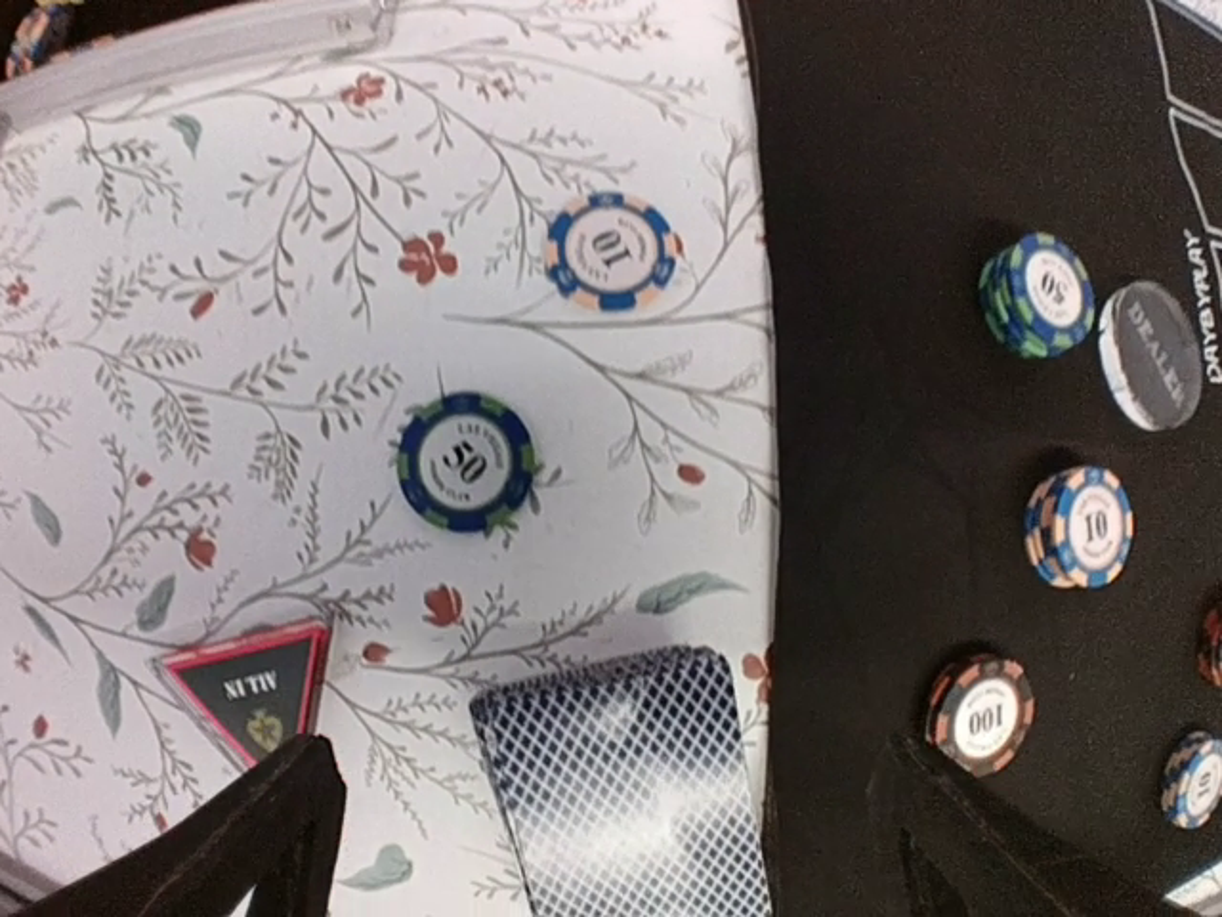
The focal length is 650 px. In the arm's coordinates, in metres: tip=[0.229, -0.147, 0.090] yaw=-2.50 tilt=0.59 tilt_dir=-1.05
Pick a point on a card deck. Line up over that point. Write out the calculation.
Card deck: at (621, 774)
Where the gripper would land: (589, 693)
Error right in the picture ≈ 0.008 m
Error up in the picture ≈ -0.022 m
Picture right, in the arm's axes = (cos(yaw), sin(yaw)) = (cos(-2.50), sin(-2.50)) = (-0.801, -0.598)
Picture up, in the arm's axes = (-sin(yaw), cos(yaw)) = (0.598, -0.801)
Move = error right · picture right + error up · picture up = 0.008 · (-0.801, -0.598) + (-0.022) · (0.598, -0.801) = (-0.020, 0.013) m
Goal = tip + move = (0.229, -0.147) + (-0.020, 0.013) = (0.209, -0.134) m
Distance to move = √((-0.020)² + 0.013²) = 0.024 m
Lined up already (within 0.02 m)? 0.024 ≥ 0.02, so no
